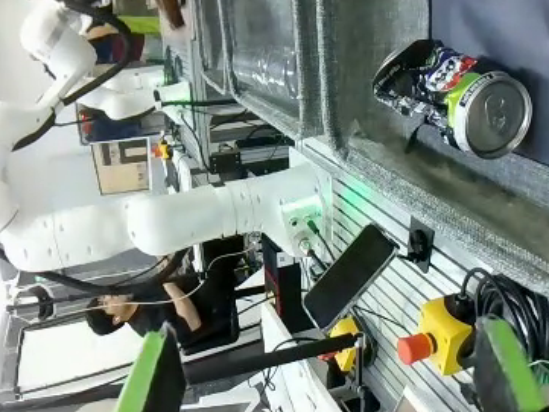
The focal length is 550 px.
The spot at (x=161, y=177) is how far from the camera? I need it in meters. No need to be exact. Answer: About 3.34 meters
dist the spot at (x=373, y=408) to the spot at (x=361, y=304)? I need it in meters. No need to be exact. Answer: About 0.21 meters
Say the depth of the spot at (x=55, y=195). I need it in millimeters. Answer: About 5527 millimeters
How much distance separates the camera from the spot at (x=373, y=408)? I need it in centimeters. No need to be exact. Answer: About 102 centimeters
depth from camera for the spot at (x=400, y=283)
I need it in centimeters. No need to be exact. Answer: About 87 centimeters
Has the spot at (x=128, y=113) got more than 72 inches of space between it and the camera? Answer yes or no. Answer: Yes
